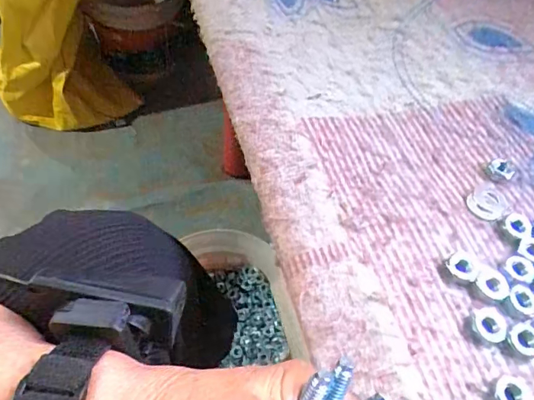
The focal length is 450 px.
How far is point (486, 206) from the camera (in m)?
0.272
